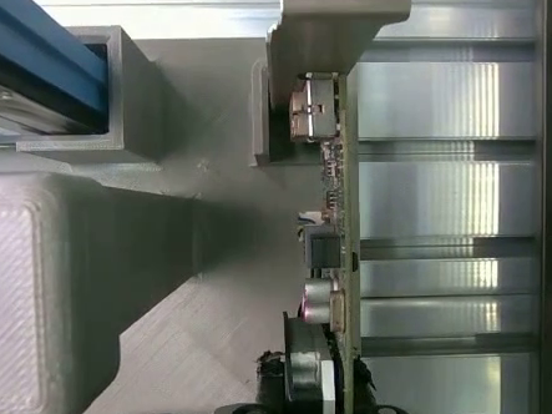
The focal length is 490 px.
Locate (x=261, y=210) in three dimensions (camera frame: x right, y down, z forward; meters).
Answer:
(-0.006, 0.001, 0.194)

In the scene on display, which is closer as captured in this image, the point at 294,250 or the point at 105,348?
the point at 105,348

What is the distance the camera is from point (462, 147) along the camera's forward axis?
197mm

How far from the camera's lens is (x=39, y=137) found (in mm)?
153

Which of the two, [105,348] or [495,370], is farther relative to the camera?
[495,370]

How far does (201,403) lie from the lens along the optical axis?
19.4 centimetres

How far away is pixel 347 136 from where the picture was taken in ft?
0.380

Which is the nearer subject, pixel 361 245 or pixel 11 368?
pixel 11 368

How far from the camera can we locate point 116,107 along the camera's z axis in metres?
0.154

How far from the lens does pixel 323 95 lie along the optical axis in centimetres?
11.5

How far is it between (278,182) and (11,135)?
3.66 inches

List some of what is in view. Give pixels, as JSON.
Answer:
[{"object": "gpu", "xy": [339, 210]}]

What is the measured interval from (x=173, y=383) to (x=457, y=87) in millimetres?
164

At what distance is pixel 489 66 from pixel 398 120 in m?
0.043

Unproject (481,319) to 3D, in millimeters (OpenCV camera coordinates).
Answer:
(85, 47, 198)

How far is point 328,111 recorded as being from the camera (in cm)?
11.5

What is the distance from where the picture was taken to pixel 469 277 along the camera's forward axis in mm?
198
